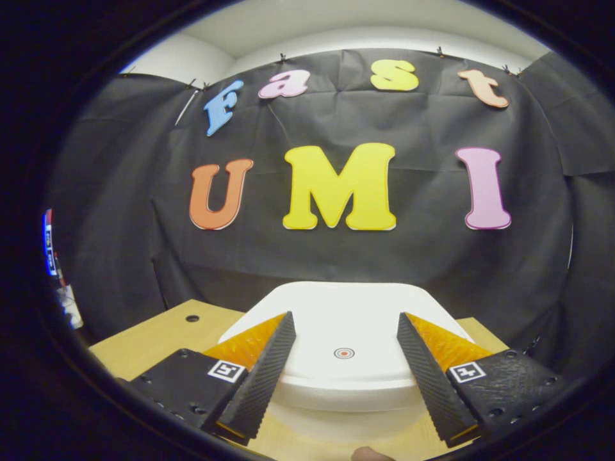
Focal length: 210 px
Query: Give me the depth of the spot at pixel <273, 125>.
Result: 0.683 meters
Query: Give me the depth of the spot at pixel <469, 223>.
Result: 0.451 meters
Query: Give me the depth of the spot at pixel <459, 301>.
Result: 0.486 meters
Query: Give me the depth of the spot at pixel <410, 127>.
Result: 0.526 meters
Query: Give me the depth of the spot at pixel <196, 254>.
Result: 0.758 meters
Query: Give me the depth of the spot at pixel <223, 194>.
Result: 0.731 meters
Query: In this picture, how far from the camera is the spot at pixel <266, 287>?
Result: 0.670 meters
